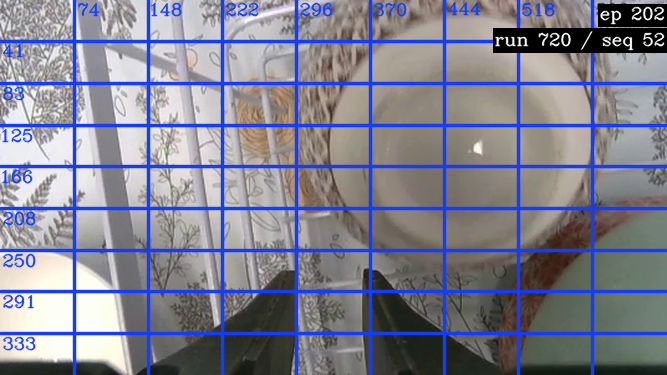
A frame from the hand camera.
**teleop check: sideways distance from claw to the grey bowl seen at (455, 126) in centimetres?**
The lateral move that lines the hand up with the grey bowl seen at (455, 126) is 3.5 cm right.

